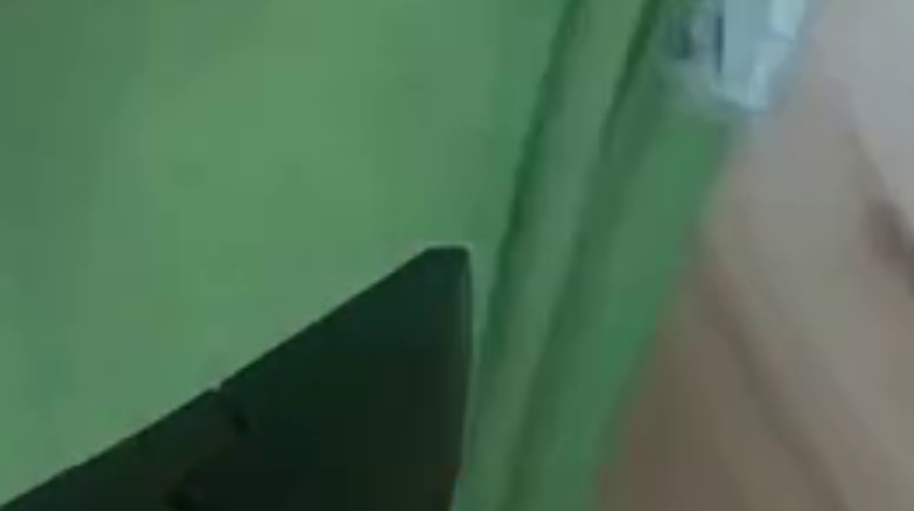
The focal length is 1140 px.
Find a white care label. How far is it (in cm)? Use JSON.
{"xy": [733, 50], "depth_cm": 16.3}
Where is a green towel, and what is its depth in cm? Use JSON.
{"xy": [285, 50], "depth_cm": 17.1}
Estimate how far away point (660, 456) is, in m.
0.158
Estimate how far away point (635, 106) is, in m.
0.160
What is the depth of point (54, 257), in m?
0.178
